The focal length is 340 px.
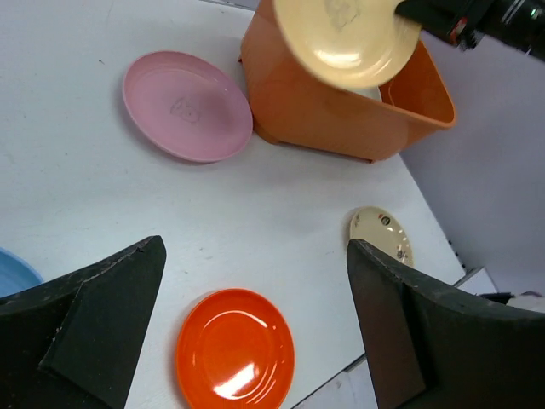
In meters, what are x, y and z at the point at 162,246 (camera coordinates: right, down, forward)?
(-0.047, 0.018, 0.151)

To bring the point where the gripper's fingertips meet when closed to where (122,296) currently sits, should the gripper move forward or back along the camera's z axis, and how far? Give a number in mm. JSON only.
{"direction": "back", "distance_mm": 41}

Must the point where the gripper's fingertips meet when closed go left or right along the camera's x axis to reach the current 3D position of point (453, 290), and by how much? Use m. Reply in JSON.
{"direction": "right", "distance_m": 0.055}

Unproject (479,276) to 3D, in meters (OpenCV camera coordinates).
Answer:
(0.469, 0.151, 0.727)

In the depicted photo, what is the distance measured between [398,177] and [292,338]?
1.498 ft

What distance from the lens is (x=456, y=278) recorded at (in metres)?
0.692

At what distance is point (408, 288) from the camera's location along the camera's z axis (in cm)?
8.7

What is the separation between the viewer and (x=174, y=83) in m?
0.523

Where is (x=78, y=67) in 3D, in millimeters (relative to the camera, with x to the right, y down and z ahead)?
(-256, -192, 453)

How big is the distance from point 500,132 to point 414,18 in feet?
1.344

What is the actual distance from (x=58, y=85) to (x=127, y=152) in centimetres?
12.1

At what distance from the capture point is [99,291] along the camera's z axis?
94 millimetres

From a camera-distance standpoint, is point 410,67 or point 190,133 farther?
point 410,67

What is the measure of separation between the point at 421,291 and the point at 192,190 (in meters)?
0.406

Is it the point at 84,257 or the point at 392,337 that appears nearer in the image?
the point at 392,337

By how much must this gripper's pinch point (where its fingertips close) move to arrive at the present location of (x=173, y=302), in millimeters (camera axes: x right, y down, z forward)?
(-103, 94, 239)

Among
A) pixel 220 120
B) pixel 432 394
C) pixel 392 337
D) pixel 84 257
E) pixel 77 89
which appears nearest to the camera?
pixel 432 394

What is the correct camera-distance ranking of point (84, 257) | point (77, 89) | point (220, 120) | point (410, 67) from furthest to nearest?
1. point (410, 67)
2. point (220, 120)
3. point (77, 89)
4. point (84, 257)

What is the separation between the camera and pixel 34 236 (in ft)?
1.137

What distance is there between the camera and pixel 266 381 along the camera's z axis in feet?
1.306

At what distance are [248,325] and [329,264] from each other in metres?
0.174

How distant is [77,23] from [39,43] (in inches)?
2.84

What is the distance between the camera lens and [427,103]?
0.669 metres

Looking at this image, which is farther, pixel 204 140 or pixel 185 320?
pixel 204 140

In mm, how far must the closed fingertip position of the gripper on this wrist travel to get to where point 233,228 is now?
324

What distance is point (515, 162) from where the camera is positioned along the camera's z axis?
0.660 metres

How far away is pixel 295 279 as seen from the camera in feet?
1.599
